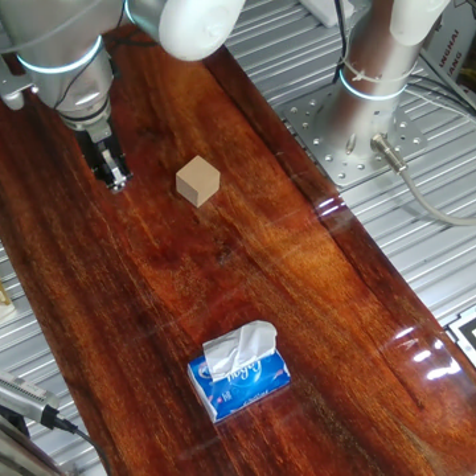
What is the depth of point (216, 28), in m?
0.640
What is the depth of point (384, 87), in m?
1.059
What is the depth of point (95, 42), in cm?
70.0
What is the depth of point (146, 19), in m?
0.632
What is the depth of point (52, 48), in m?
0.660
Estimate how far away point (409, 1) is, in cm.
88.3
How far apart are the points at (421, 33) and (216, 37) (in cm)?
46.7
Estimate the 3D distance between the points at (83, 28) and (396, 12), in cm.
48.7
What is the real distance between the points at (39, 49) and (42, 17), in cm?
4.4
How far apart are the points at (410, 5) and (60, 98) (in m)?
0.524
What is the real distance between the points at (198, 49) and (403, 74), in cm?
52.9
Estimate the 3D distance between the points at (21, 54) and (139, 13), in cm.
14.8
